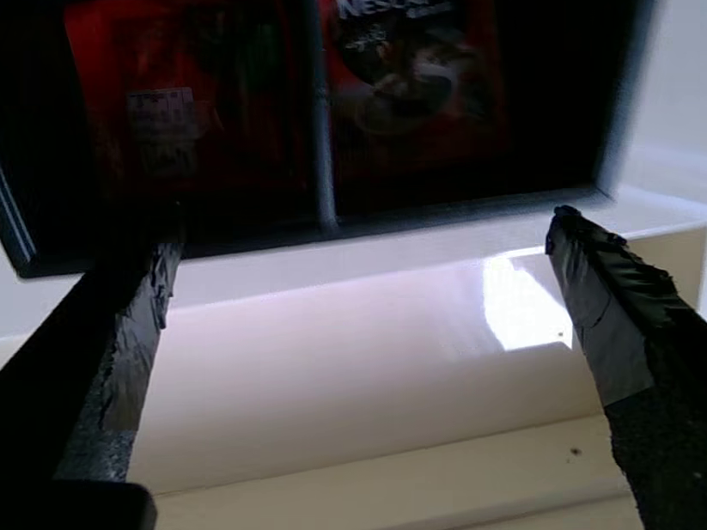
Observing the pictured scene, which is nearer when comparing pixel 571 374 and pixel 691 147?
pixel 691 147

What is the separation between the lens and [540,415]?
0.426 metres

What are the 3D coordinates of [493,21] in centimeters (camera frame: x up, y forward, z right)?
(7.7, 17.6, 4.4)

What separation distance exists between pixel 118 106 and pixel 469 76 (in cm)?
11.1

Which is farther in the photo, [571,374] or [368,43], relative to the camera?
[571,374]

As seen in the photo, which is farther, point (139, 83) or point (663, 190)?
point (663, 190)

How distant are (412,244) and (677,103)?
0.338ft

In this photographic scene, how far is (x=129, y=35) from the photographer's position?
0.521 ft

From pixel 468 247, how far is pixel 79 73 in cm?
14.7

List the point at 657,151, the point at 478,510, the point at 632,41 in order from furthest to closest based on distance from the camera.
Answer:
1. the point at 478,510
2. the point at 657,151
3. the point at 632,41

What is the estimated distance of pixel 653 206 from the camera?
0.212 meters

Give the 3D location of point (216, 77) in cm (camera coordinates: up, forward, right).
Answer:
(5.7, 16.5, -4.2)

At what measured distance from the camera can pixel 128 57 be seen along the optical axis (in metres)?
0.161

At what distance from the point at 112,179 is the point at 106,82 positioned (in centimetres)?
3.0

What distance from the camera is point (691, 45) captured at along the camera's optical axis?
19.1 cm

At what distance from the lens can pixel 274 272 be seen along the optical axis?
0.666 feet

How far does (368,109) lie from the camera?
17.8 centimetres

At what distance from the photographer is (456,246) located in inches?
8.48

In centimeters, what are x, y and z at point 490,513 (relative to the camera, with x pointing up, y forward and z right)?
(-17.0, 38.8, 9.3)

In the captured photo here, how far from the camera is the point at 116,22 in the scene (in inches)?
6.20

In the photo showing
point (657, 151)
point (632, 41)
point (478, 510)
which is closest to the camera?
point (632, 41)

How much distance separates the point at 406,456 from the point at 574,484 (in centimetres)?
11.8

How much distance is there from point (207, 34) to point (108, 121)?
4.0 centimetres
